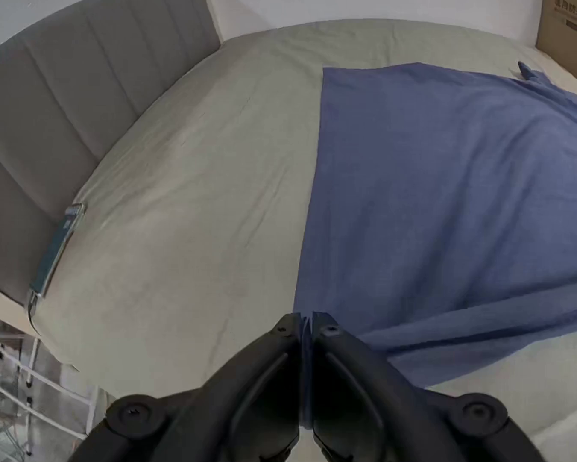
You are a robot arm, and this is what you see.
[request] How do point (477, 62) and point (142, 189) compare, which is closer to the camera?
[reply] point (142, 189)
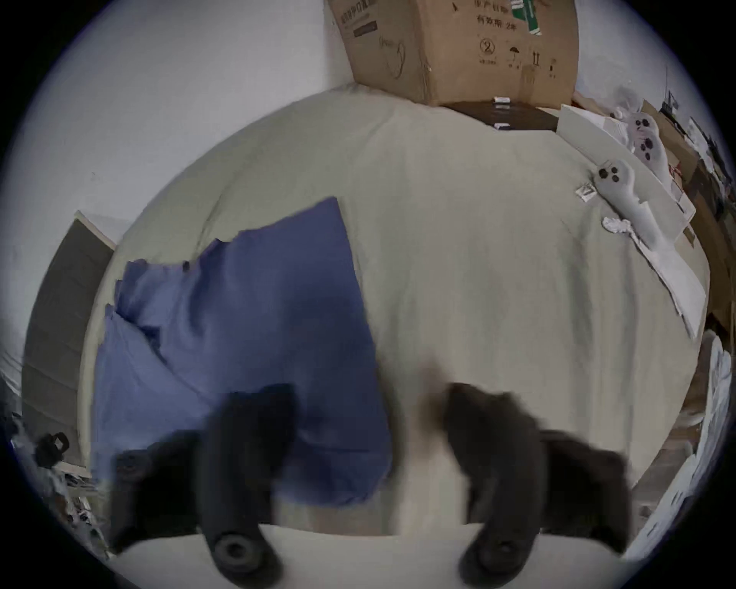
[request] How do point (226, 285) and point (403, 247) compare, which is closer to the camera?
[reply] point (403, 247)
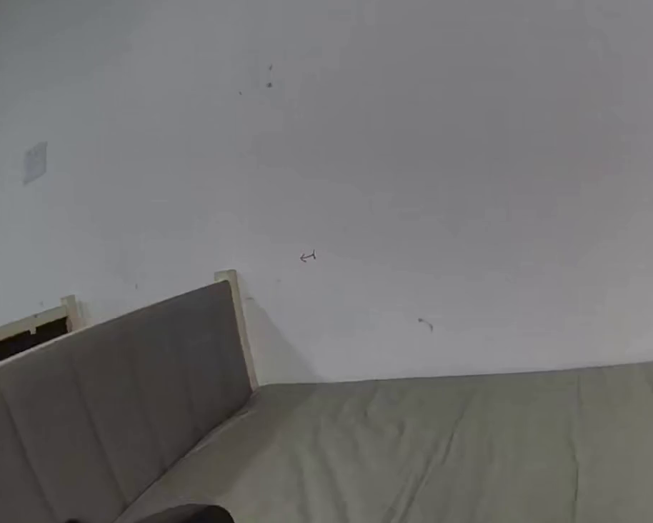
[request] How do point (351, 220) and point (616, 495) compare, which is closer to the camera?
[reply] point (616, 495)
